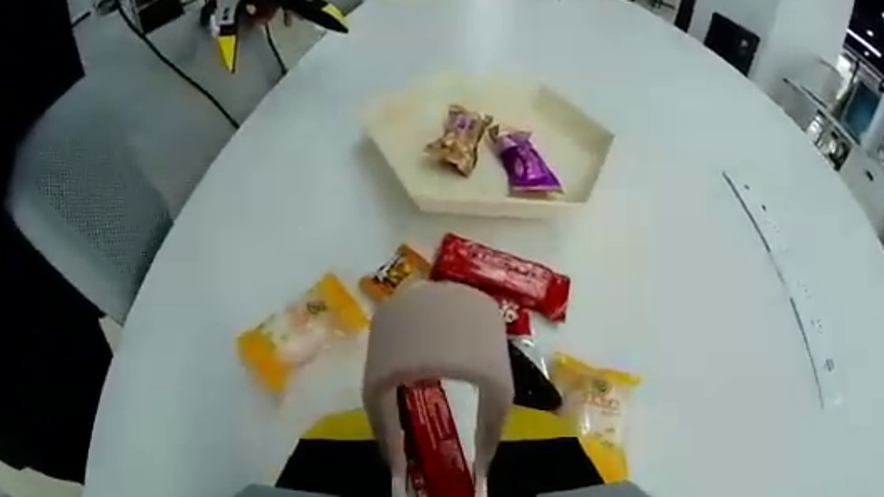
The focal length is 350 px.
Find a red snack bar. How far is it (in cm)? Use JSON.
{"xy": [506, 276], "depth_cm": 20.9}
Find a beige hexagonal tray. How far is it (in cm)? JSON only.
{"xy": [406, 120], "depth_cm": 31.3}
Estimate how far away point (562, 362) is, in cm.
18.5
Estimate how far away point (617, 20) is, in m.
0.812
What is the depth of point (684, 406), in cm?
16.5
